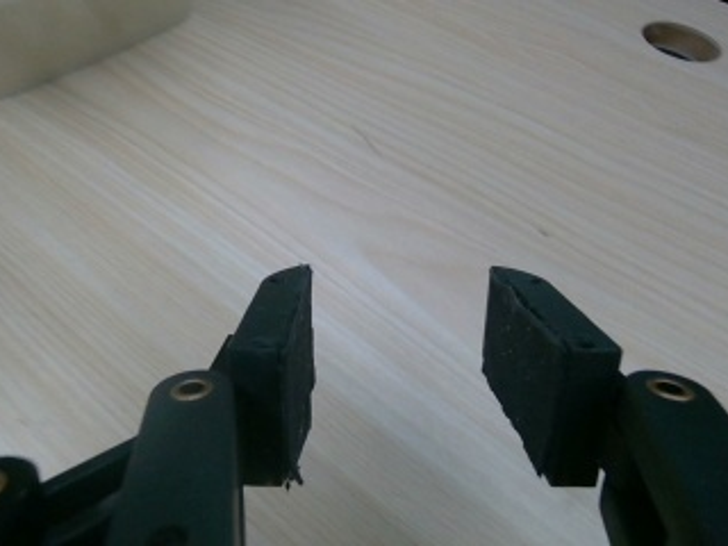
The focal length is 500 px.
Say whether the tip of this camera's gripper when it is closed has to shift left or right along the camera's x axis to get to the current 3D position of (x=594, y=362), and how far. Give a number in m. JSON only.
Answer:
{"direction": "right", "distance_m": 0.026}

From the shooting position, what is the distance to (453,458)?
0.150 meters

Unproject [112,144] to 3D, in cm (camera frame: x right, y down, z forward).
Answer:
(-11.2, -5.7, 21.8)

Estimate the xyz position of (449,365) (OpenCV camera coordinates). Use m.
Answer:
(0.029, 0.031, 0.168)

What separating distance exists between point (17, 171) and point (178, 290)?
0.317 ft

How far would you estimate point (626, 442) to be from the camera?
6.6cm

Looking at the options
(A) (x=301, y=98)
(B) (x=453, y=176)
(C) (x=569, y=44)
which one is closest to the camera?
(B) (x=453, y=176)

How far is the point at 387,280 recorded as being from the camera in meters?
0.187

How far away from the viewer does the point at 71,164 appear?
0.208m

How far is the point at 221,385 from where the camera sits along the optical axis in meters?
0.068

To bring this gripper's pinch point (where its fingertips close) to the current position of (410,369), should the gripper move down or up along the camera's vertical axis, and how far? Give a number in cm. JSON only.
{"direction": "down", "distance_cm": 2.6}

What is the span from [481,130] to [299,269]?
0.178 meters

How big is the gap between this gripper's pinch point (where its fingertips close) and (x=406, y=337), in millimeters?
63

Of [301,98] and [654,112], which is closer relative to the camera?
[301,98]

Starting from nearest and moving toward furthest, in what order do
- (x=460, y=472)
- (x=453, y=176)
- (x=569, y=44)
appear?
(x=460, y=472)
(x=453, y=176)
(x=569, y=44)

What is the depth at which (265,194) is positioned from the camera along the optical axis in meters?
0.208

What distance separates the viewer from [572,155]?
0.241m

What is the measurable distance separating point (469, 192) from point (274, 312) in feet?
0.515

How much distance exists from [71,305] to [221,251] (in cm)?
5.4

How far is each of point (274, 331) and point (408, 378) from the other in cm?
9.6

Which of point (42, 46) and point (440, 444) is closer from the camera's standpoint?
point (440, 444)

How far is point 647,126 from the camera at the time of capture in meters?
0.262

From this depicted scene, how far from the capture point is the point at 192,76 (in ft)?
0.827

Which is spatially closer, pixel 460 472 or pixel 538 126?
pixel 460 472

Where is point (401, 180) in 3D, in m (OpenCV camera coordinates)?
(0.017, -0.041, 0.219)

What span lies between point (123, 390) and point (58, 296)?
4.6cm

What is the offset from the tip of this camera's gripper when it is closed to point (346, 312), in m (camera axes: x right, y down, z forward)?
(-0.013, 0.008, 0.064)
